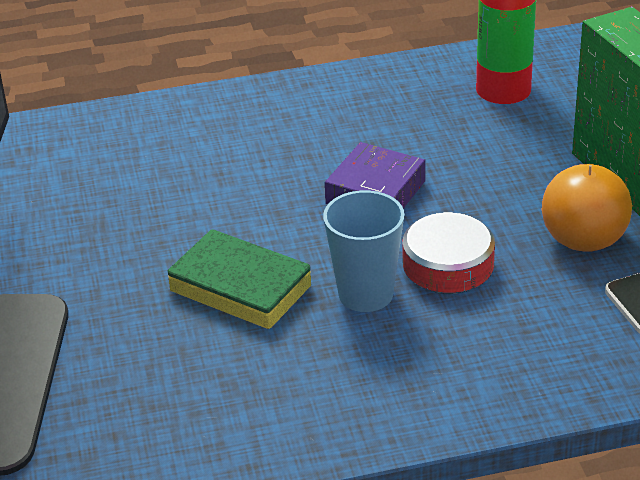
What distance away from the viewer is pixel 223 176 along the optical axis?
60.10 inches

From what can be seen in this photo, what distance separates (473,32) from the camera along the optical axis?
3.438m

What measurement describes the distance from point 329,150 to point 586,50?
0.286m

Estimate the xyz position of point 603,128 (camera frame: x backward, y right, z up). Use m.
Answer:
(-1.460, 0.277, 0.109)

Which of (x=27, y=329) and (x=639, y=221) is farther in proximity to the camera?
(x=639, y=221)

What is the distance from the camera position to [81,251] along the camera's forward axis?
56.66 inches

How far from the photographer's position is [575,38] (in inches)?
67.37

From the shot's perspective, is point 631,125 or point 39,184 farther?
point 39,184

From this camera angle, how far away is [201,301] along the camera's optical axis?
1368 mm

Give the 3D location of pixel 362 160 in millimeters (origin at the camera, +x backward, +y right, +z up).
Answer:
(-1490, 42, 79)

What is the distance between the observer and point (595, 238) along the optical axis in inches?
53.88

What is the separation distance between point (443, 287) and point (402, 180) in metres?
0.147

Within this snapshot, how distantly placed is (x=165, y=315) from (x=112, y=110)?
354 mm

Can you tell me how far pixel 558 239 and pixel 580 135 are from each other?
0.527 feet

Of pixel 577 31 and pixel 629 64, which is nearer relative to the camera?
pixel 629 64

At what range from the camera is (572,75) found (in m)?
1.650

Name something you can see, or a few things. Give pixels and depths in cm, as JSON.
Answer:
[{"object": "sponge", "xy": [240, 278], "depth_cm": 135.8}, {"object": "can", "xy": [448, 253], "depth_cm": 135.9}]

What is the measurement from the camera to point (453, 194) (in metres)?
1.487
